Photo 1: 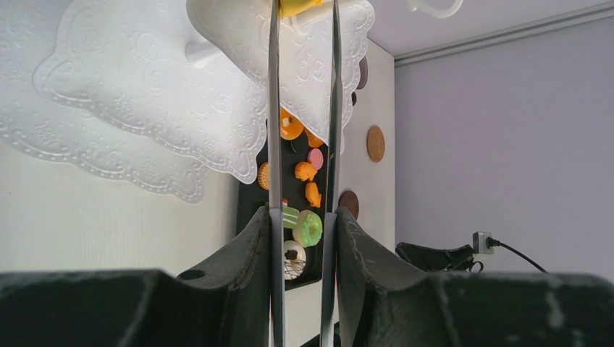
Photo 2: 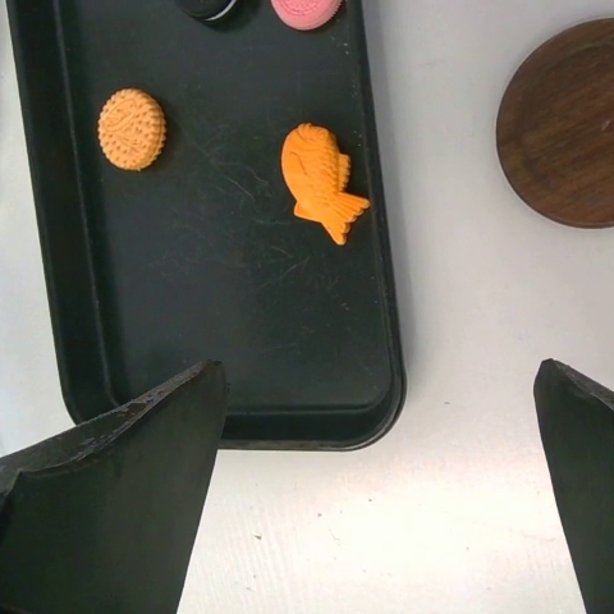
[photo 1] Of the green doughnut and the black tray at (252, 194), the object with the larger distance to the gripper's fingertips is the green doughnut.
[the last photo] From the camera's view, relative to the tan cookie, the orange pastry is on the right.
